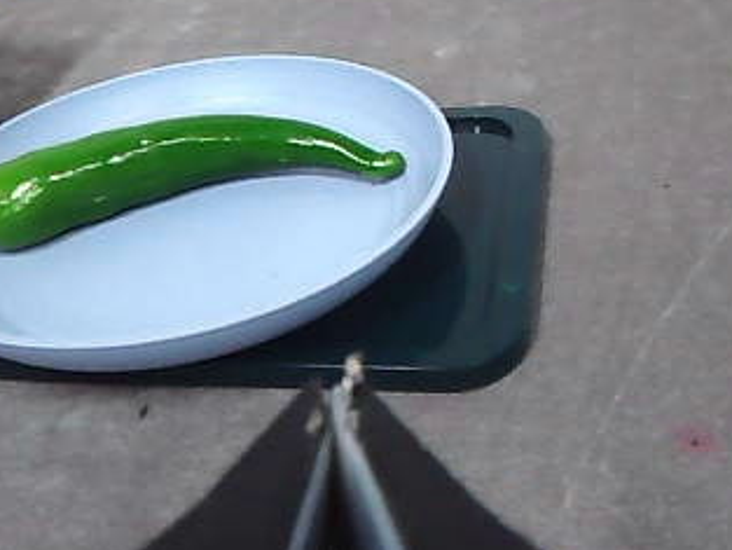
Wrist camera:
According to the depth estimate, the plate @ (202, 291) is 355mm from the camera.
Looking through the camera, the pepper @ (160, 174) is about 392mm away.
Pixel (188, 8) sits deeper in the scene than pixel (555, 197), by 202mm.
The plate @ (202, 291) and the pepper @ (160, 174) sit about 61mm from each other.
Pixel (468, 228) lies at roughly 368mm from the camera.
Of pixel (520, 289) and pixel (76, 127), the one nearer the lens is pixel (520, 289).
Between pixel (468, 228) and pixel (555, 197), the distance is 37mm.
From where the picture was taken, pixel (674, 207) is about 367mm away.
